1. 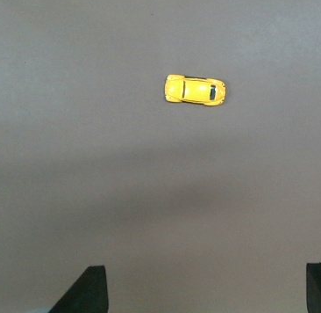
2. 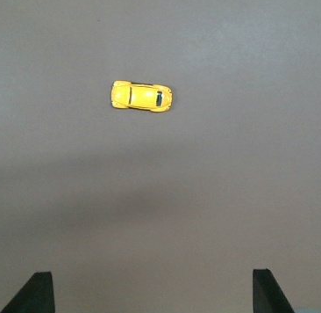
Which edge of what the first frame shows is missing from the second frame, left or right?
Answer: left
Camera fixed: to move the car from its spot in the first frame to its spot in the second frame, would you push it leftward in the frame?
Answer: yes
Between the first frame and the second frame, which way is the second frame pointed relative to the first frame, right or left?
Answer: right
